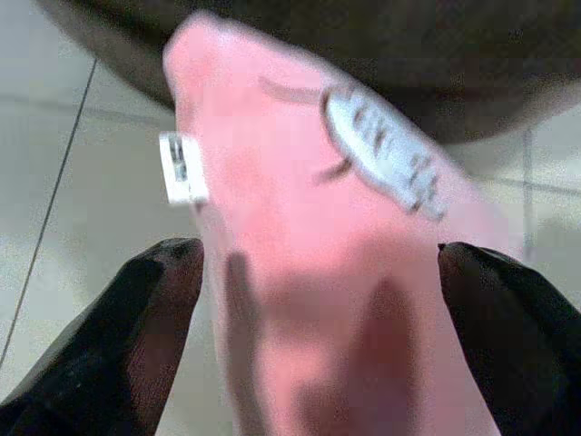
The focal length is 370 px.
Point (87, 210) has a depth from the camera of 433 millimetres.
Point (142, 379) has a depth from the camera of 67 millimetres.
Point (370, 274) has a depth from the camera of 132 millimetres.
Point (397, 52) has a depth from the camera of 211 millimetres.
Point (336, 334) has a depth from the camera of 120 millimetres.
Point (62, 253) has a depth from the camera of 424 millimetres.
